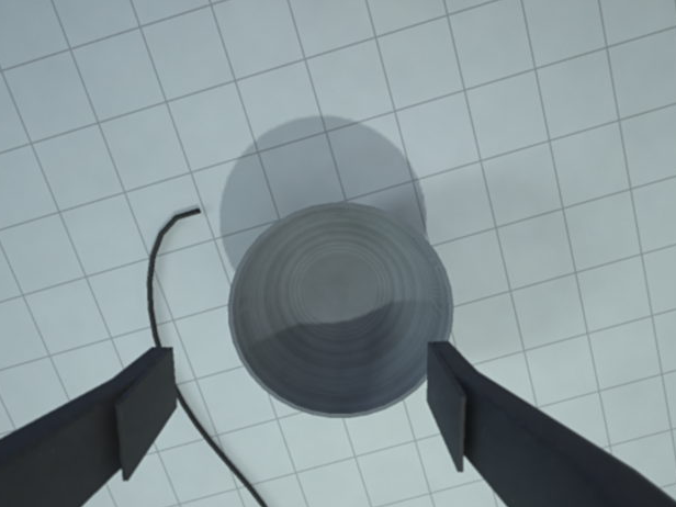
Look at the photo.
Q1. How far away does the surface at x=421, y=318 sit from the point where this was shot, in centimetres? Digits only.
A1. 32.6

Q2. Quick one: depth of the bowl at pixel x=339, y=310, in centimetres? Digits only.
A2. 35.0

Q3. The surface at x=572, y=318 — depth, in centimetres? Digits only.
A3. 35.7

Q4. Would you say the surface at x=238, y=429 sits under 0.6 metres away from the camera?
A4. yes

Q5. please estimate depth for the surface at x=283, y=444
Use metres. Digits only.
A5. 0.375

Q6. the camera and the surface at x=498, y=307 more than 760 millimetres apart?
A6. no

